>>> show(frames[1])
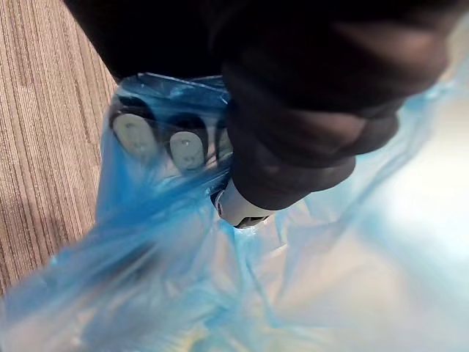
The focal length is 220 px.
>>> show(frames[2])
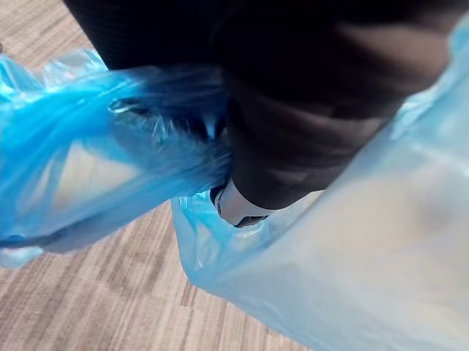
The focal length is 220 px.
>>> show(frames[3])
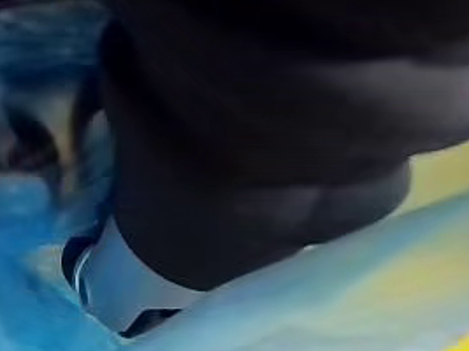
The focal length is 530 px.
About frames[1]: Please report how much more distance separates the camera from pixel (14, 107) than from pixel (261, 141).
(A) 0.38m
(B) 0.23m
(A) 0.38m
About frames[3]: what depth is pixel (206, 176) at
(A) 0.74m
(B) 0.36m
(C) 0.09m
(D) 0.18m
(C) 0.09m
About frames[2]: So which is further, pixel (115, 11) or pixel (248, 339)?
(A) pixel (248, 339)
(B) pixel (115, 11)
(A) pixel (248, 339)
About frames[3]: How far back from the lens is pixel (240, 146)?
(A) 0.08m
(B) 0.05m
(A) 0.08m
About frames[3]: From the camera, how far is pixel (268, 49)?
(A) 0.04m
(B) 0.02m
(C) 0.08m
(C) 0.08m
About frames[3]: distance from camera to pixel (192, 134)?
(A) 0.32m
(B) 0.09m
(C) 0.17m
(B) 0.09m
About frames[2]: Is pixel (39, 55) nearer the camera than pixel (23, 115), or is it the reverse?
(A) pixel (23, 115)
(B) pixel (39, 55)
(A) pixel (23, 115)
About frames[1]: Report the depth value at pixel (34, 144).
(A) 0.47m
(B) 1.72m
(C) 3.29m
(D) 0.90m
(A) 0.47m
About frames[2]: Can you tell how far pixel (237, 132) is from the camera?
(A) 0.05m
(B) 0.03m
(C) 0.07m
(C) 0.07m
